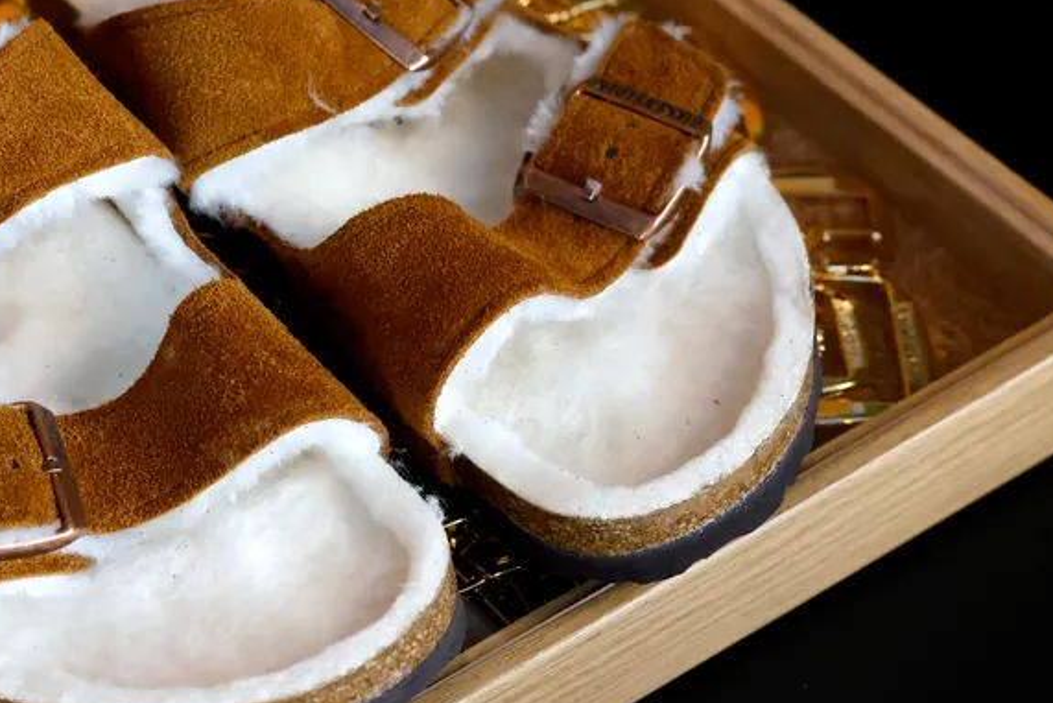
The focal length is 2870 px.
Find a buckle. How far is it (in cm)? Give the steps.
Location: (592, 189)
Edge pixels: (565, 209), (686, 109)
Span in the image = √((686 − 565)² + (209 − 109)²) = 157 px
True span ≈ 3.3 cm
Distance from the camera = focal length × true span ÷ span in the image = 2870 × 3.3 ÷ 157 = 60.3 cm
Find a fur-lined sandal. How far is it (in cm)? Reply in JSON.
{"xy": [37, 403], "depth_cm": 58.3}
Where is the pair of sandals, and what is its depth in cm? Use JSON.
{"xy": [155, 382], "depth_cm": 57.8}
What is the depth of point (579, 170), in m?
0.605
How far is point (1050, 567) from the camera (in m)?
0.617
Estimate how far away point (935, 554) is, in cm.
62.2
